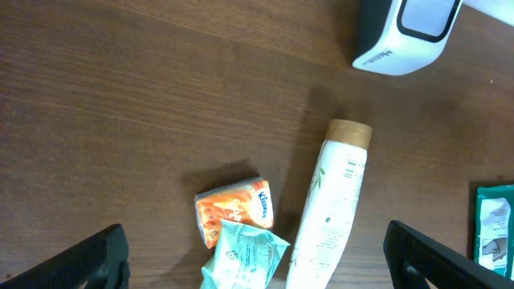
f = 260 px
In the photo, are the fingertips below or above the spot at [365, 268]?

above

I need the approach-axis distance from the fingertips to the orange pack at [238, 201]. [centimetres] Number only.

13.5

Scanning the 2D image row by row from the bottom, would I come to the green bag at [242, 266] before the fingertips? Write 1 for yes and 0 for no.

1

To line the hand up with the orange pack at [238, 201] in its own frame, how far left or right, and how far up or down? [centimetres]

1.8 left / 9.1 down

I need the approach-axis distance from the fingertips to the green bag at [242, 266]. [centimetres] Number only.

10.1

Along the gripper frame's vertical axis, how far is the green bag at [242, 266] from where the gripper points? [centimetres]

14.0 down

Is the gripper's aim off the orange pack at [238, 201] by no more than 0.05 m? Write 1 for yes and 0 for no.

0

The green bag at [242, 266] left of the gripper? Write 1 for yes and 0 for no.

1

